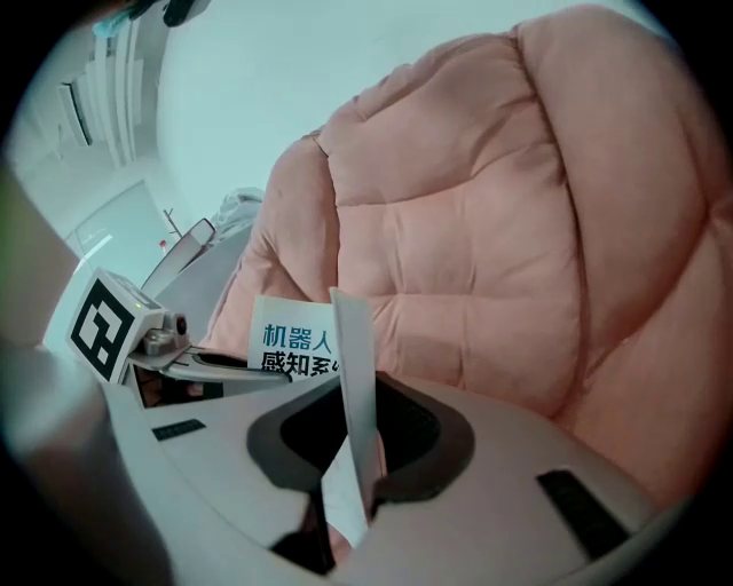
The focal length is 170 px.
**checking depth order, pixel (402, 359) or the book @ (356, 378) nearer the camera?**
The book @ (356, 378)

**For this image, determine the depth of pixel (452, 145).**
13.6 cm

**Depth to pixel (218, 369), please.**
10.5 cm

**How much farther from the camera is pixel (361, 215) than pixel (474, 236)?**
9.0 cm

**What's the camera's distance to pixel (384, 177)?**
19.7 cm

**How far is pixel (383, 274) from me, looking through this camera?**
23.4 cm

**How far is it from pixel (218, 369) over to the book @ (356, 378)?**
11.6 cm

